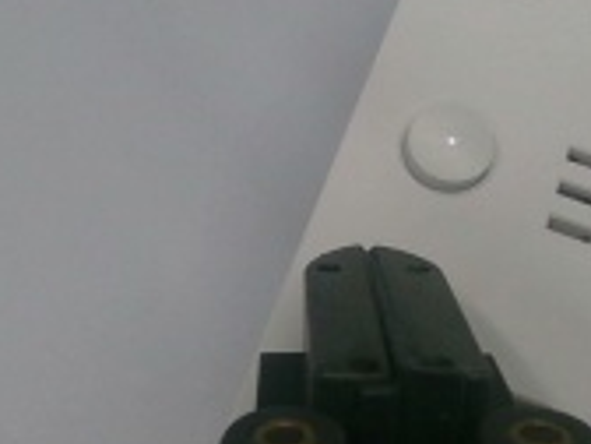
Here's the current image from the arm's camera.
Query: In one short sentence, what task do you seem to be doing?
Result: I seem to be moving my closed gripper over a white panel, perhaps to press its round, glossy button-like dome.
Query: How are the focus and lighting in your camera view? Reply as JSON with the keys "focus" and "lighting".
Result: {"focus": "soft and slightly blurry", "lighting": "dim and fairly even"}
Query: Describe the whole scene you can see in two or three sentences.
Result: My dark gripper fingers are closed together at the bottom of the view, in front of a white surface. On that surface there is a round, glossy white dome, with a few dark slots at the right edge. A plain grey-blue area fills the left side.
Query: distance from camera to the spot @ column 575, row 142?
Result: About 0.123 m.
Query: Looking at this photo, what's the depth of the point at column 255, row 290?
Result: About 0.145 m.
Query: How much distance separates the camera from the point at column 543, row 82?
Result: About 0.127 m.
